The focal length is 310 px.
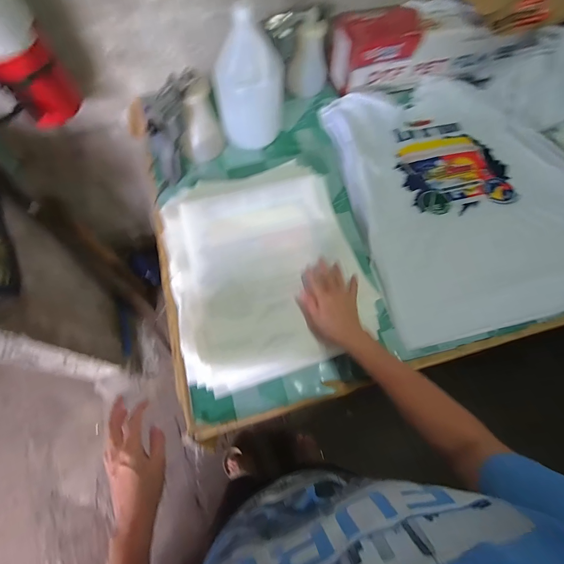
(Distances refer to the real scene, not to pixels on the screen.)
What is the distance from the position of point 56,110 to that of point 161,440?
789mm

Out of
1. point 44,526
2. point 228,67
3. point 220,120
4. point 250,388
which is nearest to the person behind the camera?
point 250,388

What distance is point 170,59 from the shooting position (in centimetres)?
84.3

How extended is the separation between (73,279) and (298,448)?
1.033m

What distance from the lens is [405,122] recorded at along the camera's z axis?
0.890 meters

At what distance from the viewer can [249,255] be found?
65.5 cm

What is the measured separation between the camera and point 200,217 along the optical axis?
0.684 meters

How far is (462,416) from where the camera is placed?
1.299 feet

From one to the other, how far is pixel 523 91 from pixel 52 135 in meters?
1.329

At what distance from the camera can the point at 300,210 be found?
675 mm

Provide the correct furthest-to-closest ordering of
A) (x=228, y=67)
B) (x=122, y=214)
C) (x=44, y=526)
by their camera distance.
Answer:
(x=44, y=526), (x=122, y=214), (x=228, y=67)

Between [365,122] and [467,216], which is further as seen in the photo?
[365,122]

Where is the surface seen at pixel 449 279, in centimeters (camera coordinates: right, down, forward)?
(43.7, -0.6, 82.0)

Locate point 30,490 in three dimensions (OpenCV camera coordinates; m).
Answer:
(-1.114, 0.923, 1.390)

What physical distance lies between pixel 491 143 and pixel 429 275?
43.2cm

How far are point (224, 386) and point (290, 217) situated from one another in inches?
14.34

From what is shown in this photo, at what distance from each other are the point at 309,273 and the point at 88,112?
79.4 centimetres

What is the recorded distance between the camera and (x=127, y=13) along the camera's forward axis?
0.730m

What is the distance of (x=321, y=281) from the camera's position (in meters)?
0.589

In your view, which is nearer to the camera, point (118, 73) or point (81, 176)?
point (118, 73)

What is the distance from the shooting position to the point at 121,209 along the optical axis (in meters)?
1.192

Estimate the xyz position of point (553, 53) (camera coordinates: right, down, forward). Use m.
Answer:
(0.702, -0.591, 0.811)

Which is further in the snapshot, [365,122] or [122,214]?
[122,214]
